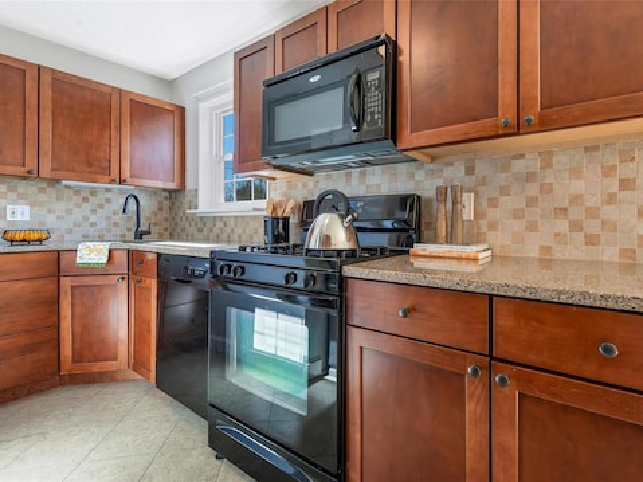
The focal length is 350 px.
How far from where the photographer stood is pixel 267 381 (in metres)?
1.46

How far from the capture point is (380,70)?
1.39m

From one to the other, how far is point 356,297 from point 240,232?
5.75 feet

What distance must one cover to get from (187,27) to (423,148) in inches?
81.4

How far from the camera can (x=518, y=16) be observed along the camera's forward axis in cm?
108

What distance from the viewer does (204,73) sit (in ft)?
10.1

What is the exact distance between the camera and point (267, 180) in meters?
2.46

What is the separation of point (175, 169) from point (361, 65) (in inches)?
89.8

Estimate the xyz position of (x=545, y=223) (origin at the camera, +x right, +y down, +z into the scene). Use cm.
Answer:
(93, -7, 133)

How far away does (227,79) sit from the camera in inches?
112

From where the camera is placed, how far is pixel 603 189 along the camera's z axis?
120cm

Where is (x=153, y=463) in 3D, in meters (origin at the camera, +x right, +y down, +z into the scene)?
(-0.75, 1.01, 1.68)

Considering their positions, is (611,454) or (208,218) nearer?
(611,454)

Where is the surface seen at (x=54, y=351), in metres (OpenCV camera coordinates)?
(-1.67, 0.70, 2.42)

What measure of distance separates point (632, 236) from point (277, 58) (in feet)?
6.08

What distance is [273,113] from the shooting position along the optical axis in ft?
5.99

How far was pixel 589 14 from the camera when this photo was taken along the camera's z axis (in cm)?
96

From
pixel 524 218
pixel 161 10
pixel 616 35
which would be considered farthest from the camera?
pixel 161 10

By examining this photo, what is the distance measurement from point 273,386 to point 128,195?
2352mm

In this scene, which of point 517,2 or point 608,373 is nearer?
point 608,373

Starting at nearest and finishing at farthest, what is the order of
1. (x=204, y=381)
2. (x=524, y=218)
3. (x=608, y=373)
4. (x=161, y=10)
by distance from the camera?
(x=608, y=373) < (x=524, y=218) < (x=204, y=381) < (x=161, y=10)

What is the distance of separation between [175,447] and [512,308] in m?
1.74

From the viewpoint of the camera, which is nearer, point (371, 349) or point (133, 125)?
point (371, 349)
